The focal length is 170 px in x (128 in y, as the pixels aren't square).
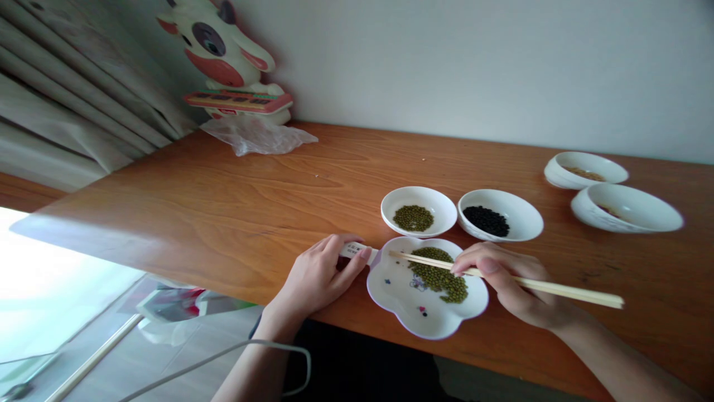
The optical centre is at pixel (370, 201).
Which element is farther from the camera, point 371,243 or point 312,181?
point 312,181

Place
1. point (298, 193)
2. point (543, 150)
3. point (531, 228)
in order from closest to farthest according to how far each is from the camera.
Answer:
point (531, 228), point (298, 193), point (543, 150)

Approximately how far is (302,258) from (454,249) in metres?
0.216

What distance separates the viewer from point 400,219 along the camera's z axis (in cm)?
31.0

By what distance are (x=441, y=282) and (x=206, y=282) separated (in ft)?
1.119

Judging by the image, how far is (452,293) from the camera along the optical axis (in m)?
0.234

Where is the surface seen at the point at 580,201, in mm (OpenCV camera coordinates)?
(365, -1, 301)

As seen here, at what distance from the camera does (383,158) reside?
1.436 feet

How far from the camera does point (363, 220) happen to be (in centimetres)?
31.9

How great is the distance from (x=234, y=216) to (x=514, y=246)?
501mm

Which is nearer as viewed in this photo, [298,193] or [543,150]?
[298,193]

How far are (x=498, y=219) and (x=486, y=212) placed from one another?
0.88 inches

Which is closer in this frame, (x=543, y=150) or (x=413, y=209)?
(x=413, y=209)

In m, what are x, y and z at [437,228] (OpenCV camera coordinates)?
(0.110, 0.058, 0.287)

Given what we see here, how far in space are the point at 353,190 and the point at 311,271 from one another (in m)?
0.217

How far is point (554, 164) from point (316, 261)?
49.9cm

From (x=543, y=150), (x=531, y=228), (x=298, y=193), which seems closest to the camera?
(x=531, y=228)

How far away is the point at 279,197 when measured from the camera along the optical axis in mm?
357

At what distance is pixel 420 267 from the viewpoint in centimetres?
25.7

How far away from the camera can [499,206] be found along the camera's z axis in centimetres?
30.1

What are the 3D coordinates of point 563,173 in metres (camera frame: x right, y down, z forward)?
(0.378, -0.074, 0.339)

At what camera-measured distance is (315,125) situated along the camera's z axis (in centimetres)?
55.9

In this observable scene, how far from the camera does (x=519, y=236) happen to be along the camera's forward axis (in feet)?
0.869
